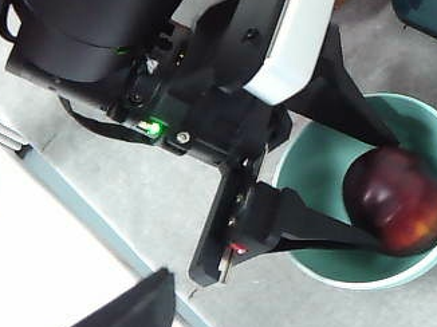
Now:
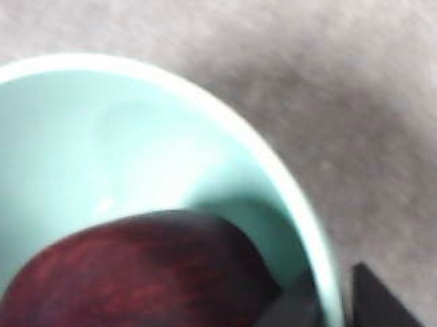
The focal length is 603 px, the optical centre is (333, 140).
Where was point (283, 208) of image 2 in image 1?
out of view
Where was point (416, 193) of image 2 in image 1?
out of view
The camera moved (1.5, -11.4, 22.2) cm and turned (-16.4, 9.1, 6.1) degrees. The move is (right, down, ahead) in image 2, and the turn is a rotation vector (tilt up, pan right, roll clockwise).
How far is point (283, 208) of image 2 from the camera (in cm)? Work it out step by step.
In image 1: out of view, so can't triangulate
Depth ≈ 14.1 cm
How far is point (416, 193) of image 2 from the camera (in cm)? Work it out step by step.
In image 1: out of view, so can't triangulate
Depth ≈ 15.8 cm
